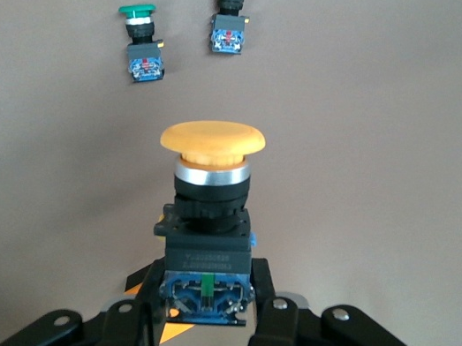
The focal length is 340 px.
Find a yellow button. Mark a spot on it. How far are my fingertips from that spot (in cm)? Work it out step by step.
Where the fingertips would meet: at (210, 276), depth ≈ 16.4 cm
Yellow button: at (214, 144), depth ≈ 12.6 cm
Forward = object depth - fingertip depth = 12.6 - 16.4 = -3.8 cm
Right of the fingertips ≈ 0.4 cm
Down from the fingertips ≈ -6.3 cm
Straight-line distance = sqrt(forward^2 + right^2 + down^2) = sqrt((-3.8)^2 + 0.4^2 + (-6.3)^2) = 7.4 cm
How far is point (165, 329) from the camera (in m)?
0.442
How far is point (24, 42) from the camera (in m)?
0.363
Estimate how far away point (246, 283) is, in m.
0.132
